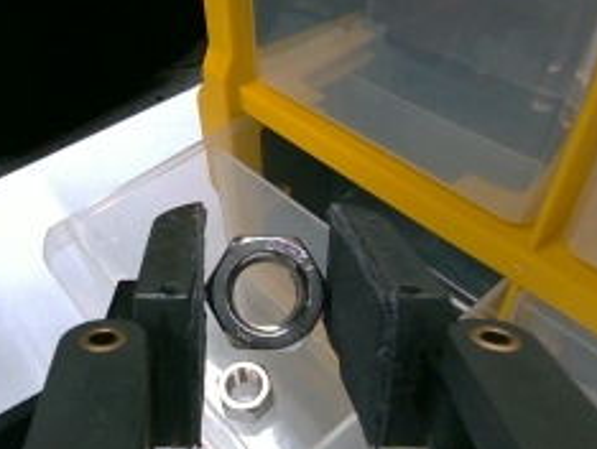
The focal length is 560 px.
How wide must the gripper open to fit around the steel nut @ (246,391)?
0.9 inches
